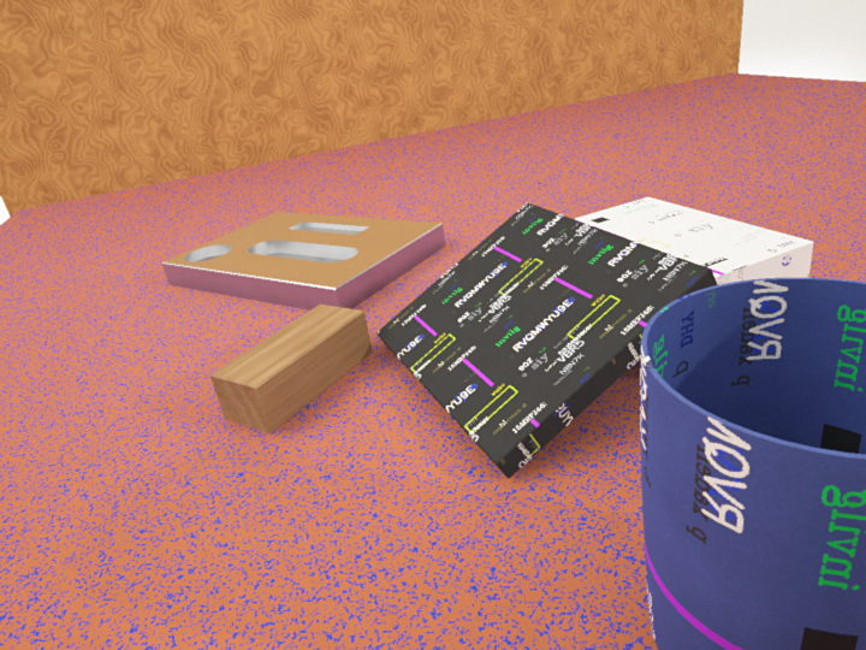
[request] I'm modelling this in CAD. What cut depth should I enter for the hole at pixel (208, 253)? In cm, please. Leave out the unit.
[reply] 0.9
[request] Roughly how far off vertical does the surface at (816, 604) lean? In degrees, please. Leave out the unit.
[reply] 1
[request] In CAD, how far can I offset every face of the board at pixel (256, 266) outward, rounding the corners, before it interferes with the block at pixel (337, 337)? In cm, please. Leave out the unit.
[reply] 3.8
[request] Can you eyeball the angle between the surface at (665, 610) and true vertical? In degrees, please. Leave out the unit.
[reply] 3
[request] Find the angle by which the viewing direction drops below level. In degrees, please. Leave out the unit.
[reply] 26
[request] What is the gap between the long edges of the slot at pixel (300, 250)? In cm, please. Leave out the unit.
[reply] 2.9
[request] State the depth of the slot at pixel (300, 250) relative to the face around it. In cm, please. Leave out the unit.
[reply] 1.1
